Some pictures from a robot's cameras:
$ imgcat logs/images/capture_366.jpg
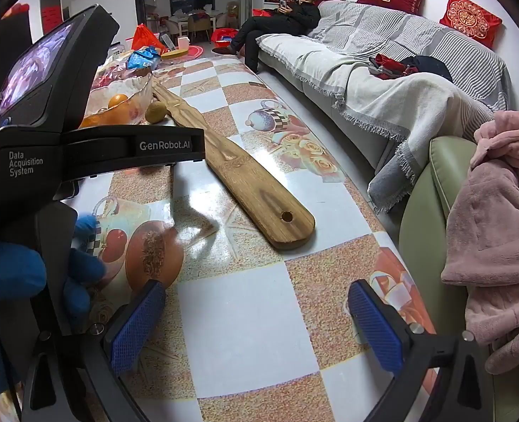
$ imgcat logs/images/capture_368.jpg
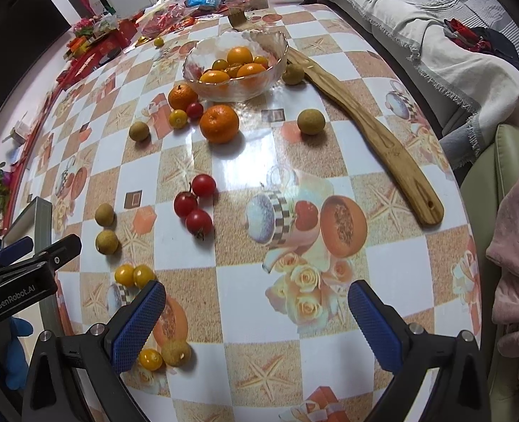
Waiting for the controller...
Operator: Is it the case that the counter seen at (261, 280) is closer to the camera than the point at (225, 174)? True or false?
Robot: True
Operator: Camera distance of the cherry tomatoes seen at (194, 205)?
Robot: 181 millimetres
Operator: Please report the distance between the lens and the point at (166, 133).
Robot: 231 millimetres
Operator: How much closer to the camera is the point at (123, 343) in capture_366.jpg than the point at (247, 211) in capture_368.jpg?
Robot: 128 millimetres
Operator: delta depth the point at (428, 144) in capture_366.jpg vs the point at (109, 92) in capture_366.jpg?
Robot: 218 millimetres
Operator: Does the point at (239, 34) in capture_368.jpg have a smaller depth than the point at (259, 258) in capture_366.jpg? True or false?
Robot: False
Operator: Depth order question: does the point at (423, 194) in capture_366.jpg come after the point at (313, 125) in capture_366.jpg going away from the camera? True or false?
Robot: False
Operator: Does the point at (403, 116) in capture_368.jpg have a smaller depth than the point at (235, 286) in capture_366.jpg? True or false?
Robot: False
